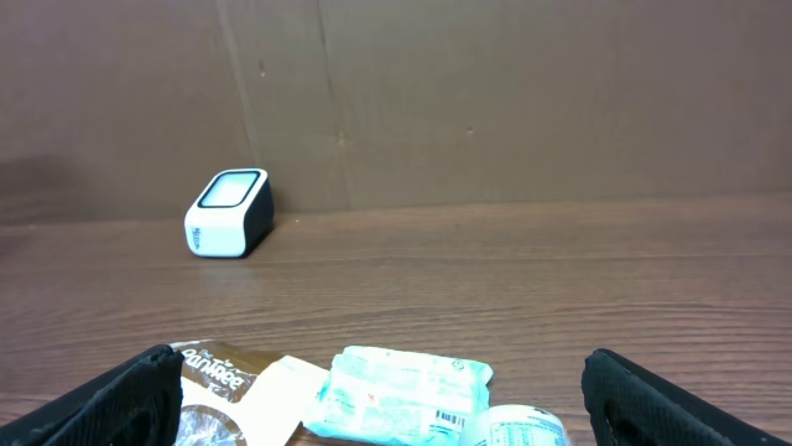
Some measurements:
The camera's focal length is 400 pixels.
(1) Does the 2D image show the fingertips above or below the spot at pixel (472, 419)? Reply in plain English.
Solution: In the 2D image, the fingertips are above the spot at pixel (472, 419).
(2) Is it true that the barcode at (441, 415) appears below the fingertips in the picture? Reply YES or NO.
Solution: YES.
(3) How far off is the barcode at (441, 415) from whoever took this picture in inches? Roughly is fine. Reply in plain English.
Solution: I'd say 10 inches.
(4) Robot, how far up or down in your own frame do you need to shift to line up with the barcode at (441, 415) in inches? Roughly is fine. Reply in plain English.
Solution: The barcode at (441, 415) is 6 inches down.
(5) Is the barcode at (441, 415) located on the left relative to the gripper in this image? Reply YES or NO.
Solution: NO
